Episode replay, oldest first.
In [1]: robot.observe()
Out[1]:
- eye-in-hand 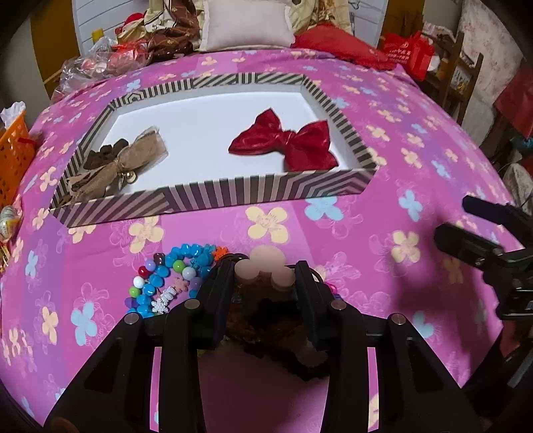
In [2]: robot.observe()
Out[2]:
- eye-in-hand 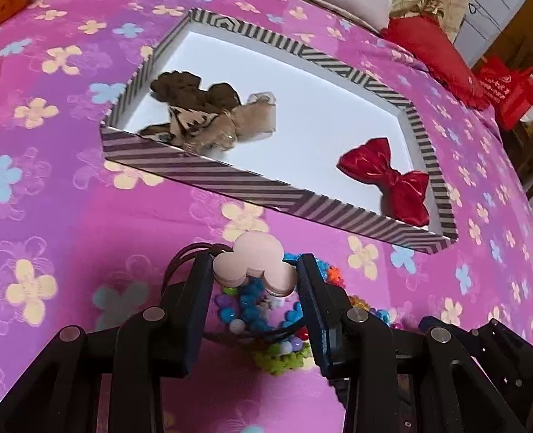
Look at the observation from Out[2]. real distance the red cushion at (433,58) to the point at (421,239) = 72 cm.
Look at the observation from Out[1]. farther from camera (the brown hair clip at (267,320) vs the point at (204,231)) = The point at (204,231).
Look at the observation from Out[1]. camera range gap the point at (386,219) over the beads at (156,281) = 5 cm.
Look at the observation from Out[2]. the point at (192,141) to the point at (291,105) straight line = 16 cm.
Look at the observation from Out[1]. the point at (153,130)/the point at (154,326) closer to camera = The point at (154,326).
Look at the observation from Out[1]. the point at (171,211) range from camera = 16 cm.
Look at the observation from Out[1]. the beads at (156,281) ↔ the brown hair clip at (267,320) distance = 8 cm.
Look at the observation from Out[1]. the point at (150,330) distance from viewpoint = 6 cm.
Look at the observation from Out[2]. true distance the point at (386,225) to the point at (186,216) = 16 cm.
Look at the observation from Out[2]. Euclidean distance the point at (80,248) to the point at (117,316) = 5 cm.
